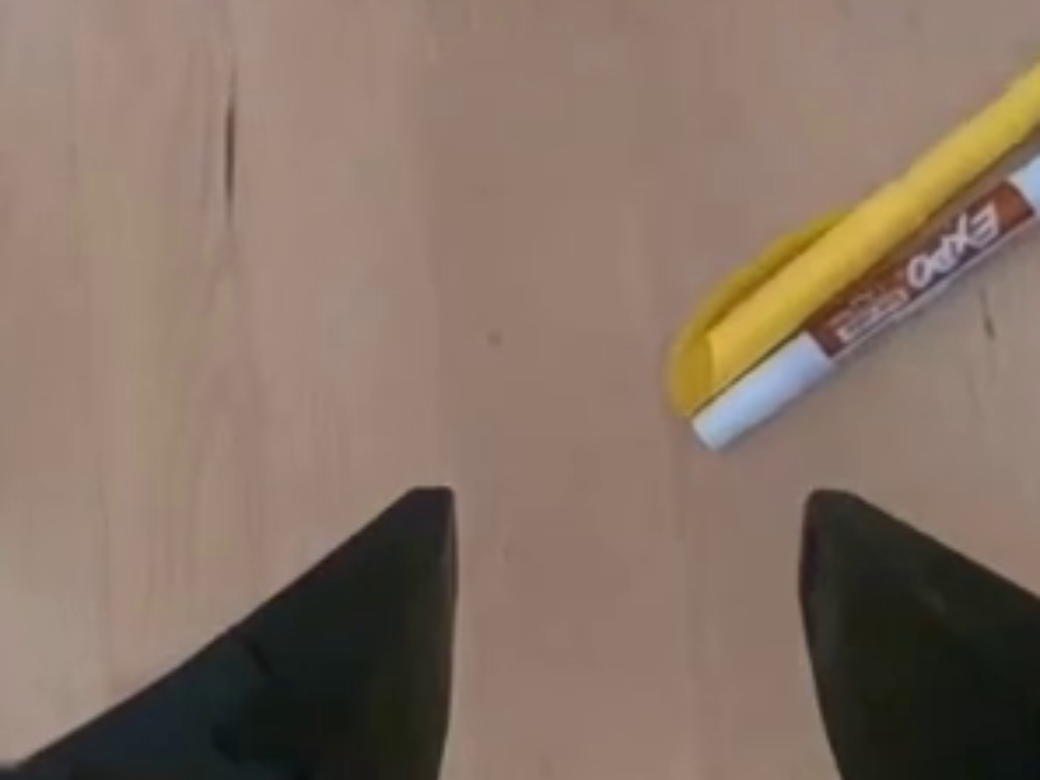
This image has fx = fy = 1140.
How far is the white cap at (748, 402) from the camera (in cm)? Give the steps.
Physical size ≈ 3.1 cm
Edge pixels: (700, 439), (821, 349)
Size in pixels = √((821 - 700)² + (439 - 349)²) = 151 px
Depth = focal length · physical size / size in pixels = 1140 · 3.1 / 151 = 23.4 cm
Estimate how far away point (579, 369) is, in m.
0.248
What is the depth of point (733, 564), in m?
0.238
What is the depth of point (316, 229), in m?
0.265
